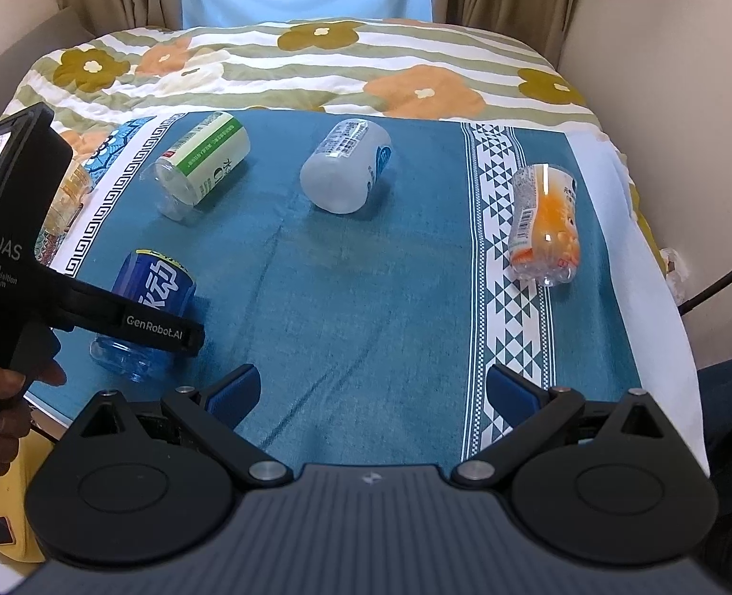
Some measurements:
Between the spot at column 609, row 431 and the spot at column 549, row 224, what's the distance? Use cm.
21.3
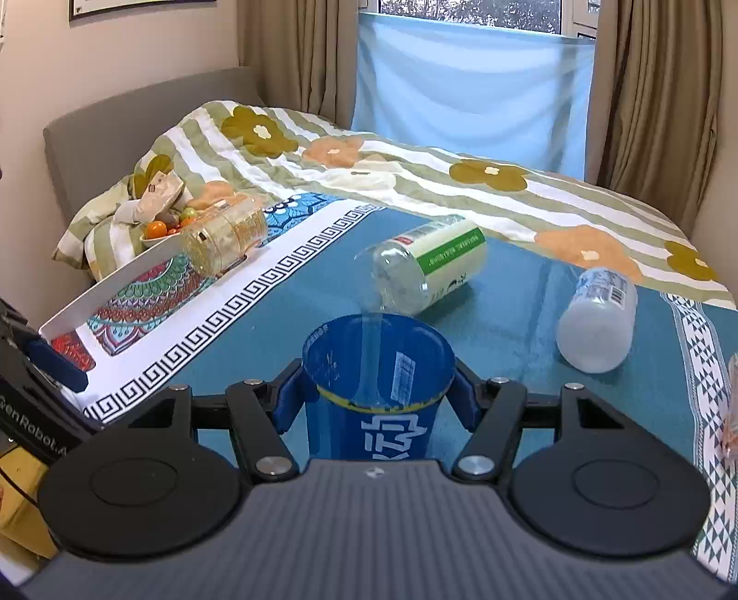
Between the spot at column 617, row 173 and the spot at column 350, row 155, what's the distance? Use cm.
112.2
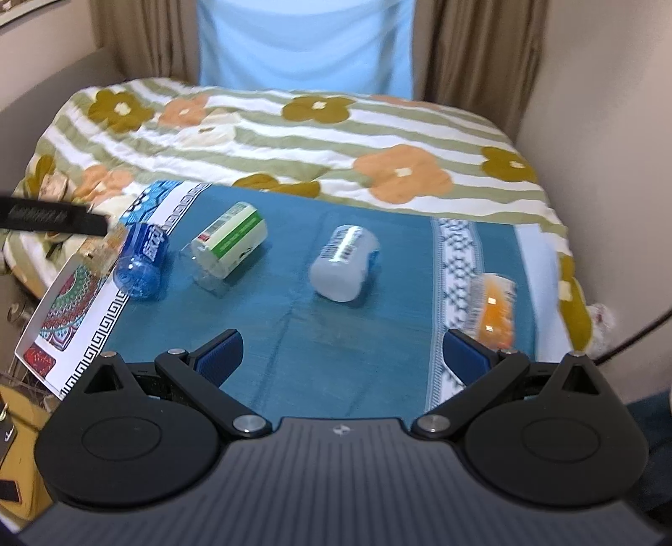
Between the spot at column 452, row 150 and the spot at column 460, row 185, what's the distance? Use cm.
20.8
